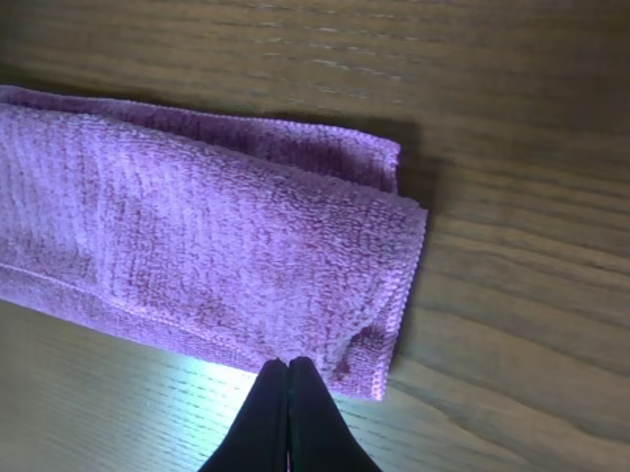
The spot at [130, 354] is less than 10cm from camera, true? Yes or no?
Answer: No.
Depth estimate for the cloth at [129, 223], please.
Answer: About 17.8cm.
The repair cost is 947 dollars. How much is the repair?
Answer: The repair costs 947 dollars.
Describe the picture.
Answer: A purple cloth lies on a brown wood-grain surface, with dark gripper fingers at the bottom edge.
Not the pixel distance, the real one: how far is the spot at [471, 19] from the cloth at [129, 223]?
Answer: About 15.6cm.
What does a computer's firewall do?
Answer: A firewall filters network traffic to block unwanted connections.
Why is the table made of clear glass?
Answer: The surface isn't clear glass; it has a brown wood-grain look.
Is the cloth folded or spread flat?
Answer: The cloth is folded over on itself, a bit unevenly.
